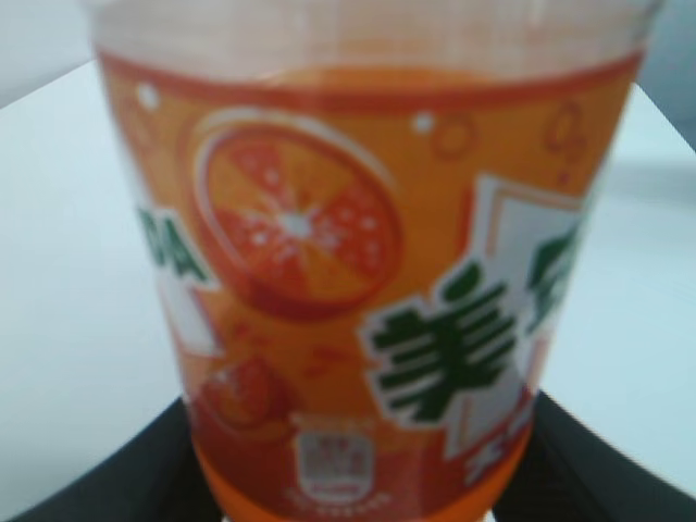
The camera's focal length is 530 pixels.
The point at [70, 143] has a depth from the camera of 369 mm.
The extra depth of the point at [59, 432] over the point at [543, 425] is 108 mm.
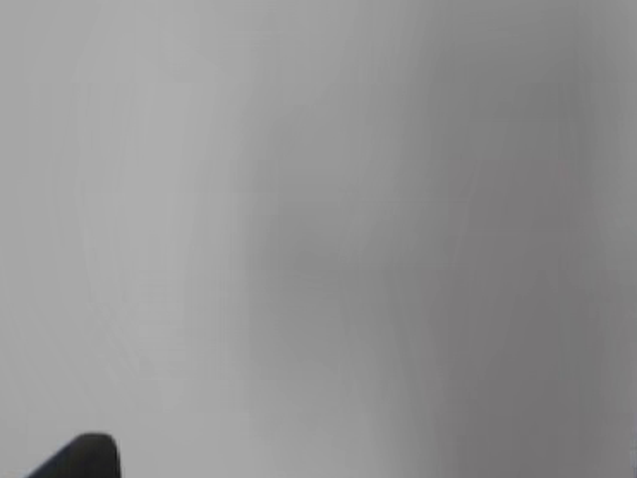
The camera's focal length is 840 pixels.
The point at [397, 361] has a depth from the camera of 222 mm.
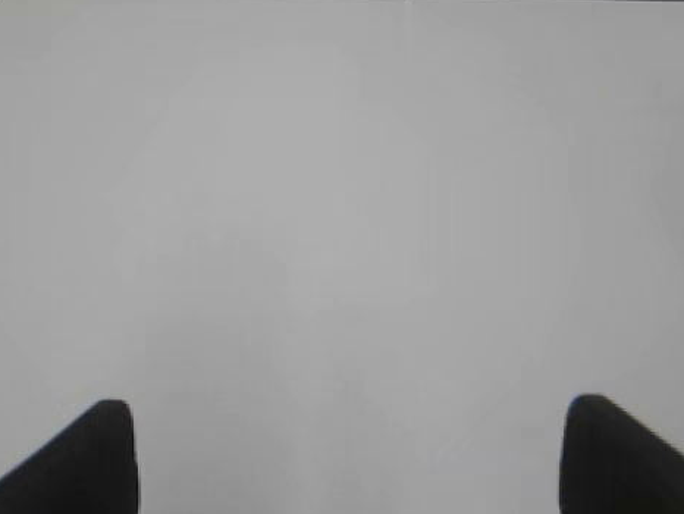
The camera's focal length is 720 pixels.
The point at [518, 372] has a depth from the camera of 384 mm.
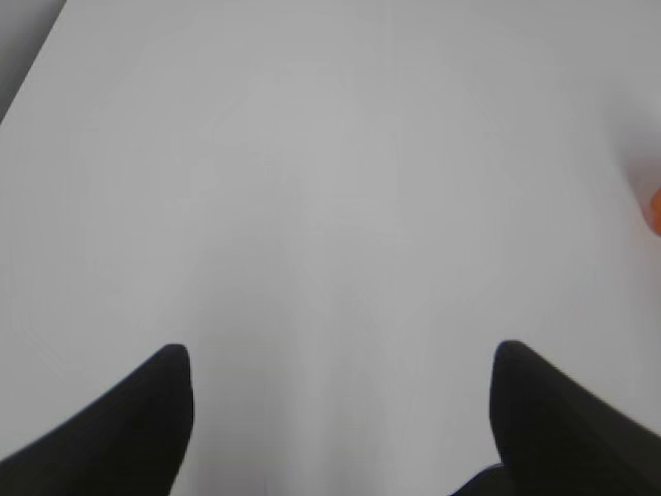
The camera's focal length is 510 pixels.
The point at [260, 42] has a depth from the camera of 565 mm.
